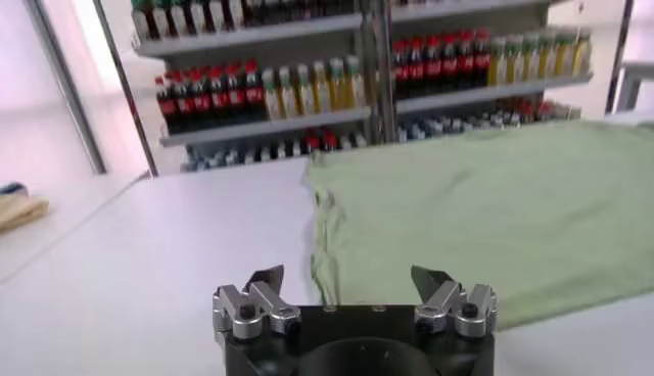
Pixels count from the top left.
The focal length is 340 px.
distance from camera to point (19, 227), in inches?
19.9

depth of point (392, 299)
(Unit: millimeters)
281

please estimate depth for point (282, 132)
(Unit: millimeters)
1664

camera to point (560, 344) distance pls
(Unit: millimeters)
225

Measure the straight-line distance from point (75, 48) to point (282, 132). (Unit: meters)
1.317

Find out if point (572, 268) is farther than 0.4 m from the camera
no

